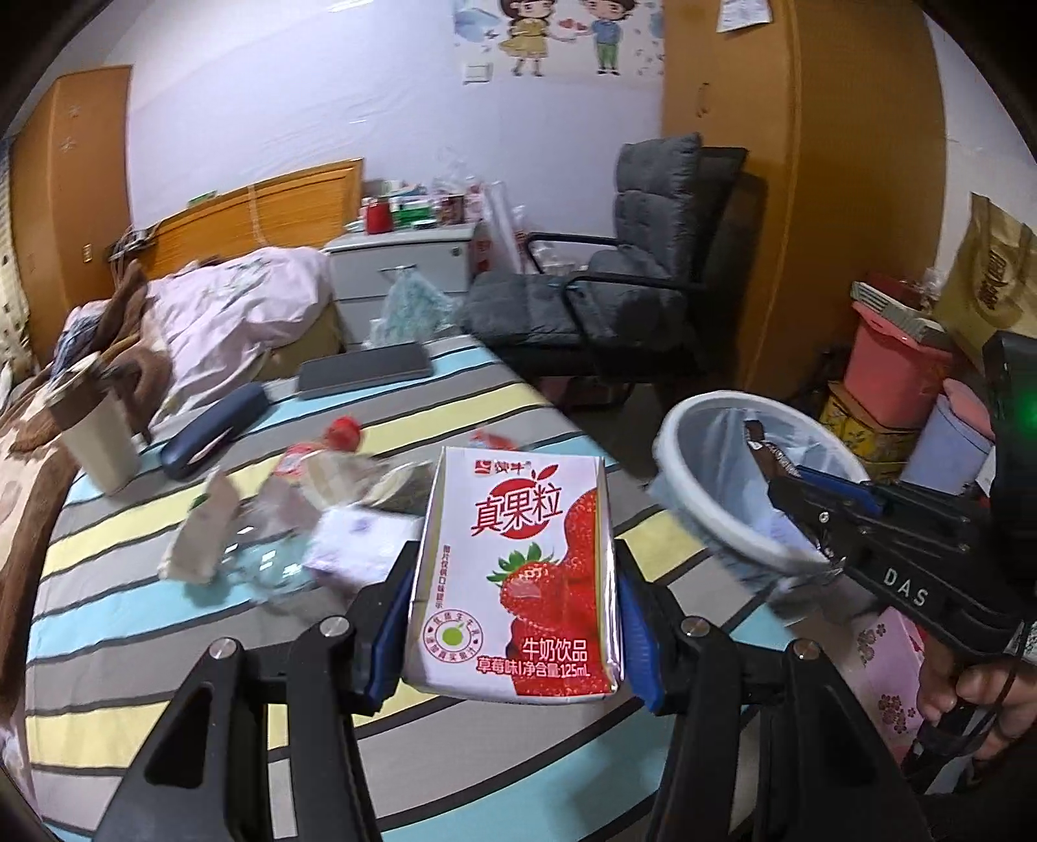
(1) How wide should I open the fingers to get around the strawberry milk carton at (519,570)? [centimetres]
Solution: roughly 4.8 centimetres
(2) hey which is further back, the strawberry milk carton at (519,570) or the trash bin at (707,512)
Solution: The trash bin lies farther out.
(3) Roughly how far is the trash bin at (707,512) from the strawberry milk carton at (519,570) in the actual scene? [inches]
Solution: My estimate is 9.0 inches.
